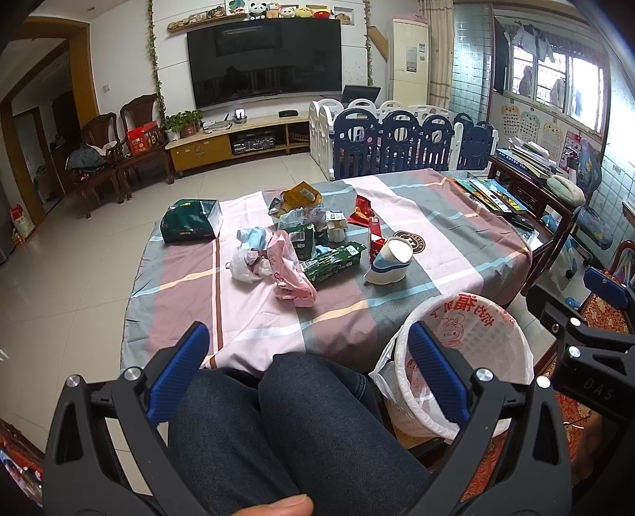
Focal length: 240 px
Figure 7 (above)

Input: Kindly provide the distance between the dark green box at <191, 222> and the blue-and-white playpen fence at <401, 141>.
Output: About 173.3 centimetres.
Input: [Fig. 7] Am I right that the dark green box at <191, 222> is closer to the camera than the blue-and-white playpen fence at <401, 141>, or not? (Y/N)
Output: Y
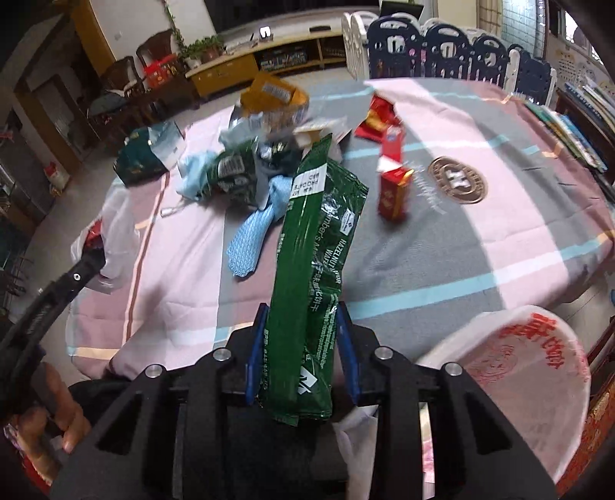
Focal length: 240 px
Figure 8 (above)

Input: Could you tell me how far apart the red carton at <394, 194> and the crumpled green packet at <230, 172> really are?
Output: Approximately 16.5 centimetres.
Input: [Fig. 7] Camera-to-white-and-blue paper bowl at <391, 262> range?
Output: About 39.8 centimetres.
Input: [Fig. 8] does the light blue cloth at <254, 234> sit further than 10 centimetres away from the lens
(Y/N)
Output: Y
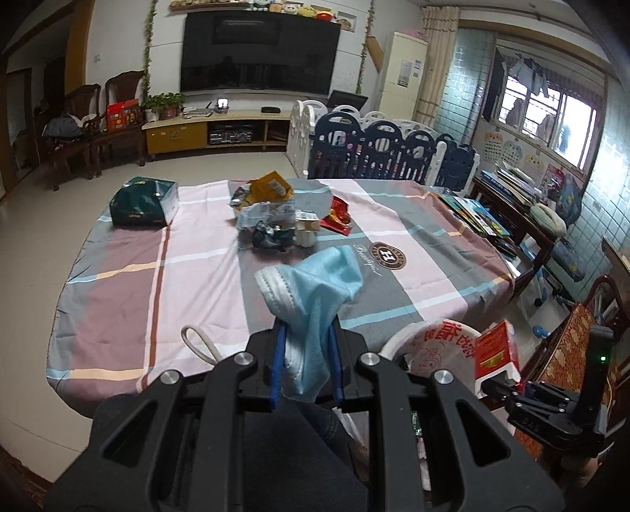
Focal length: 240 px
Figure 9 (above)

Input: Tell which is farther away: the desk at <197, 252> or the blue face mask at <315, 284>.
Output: The desk sits farther back.
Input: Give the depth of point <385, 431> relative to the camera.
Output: 4.4 centimetres.
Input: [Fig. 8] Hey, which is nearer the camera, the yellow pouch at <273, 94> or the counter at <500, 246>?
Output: The counter.
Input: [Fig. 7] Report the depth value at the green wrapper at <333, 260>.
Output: 45.2 centimetres.
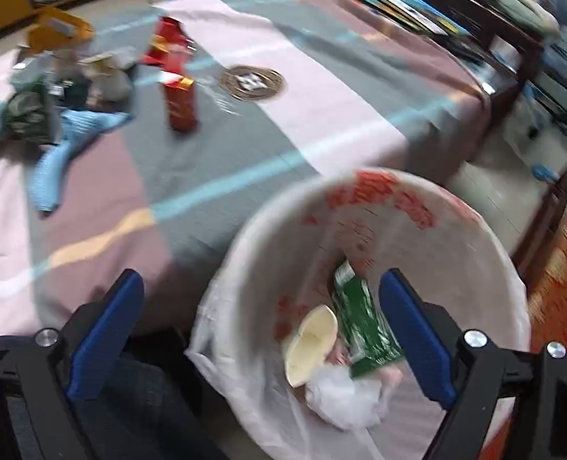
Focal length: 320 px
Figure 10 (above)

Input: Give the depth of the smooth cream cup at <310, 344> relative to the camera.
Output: Close to 32.8 centimetres.
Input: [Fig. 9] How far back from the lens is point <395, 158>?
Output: About 176.6 centimetres from the camera.
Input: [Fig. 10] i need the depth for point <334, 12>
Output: It's 53.7 centimetres away.
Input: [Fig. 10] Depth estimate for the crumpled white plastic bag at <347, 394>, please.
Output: 26.7 centimetres from the camera.
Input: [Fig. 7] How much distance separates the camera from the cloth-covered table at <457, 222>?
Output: 57.7 centimetres.
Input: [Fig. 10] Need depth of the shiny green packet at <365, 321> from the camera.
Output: I'd estimate 32.2 centimetres.
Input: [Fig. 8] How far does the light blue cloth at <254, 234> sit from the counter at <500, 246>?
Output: Estimated: 26.4 centimetres.
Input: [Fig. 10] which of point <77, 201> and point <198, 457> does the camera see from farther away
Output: Point <77, 201>.
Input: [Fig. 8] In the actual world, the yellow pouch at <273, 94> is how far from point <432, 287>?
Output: Just about 29.8 centimetres.
